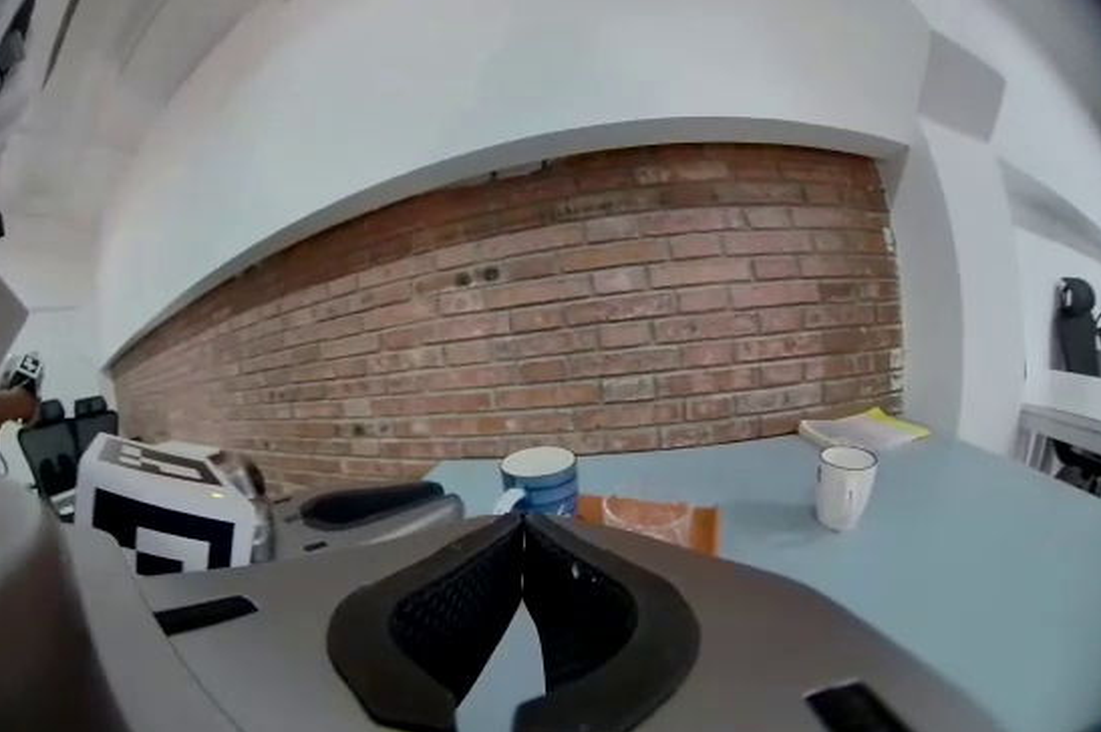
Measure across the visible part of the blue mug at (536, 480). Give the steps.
Real size ≈ 7.0 cm
Edge pixels: (502, 479), (577, 482)
Apparent size = √((577 - 502)² + (482 - 479)²) = 75 px
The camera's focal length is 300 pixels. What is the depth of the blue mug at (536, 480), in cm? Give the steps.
Distance from the camera = focal length × real size / apparent size = 300 × 7.0 / 75 = 28.0 cm
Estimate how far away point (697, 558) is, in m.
0.070
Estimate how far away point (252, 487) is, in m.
0.116
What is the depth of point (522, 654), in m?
0.222
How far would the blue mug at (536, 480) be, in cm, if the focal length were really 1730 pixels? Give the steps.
Distance from the camera = focal length × real size / apparent size = 1730 × 7.0 / 75 = 161.5 cm
